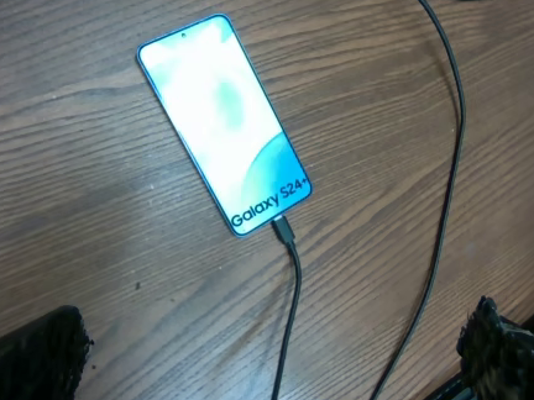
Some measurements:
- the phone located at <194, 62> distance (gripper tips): 9.6 inches.
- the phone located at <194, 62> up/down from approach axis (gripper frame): 1.0 inches up.
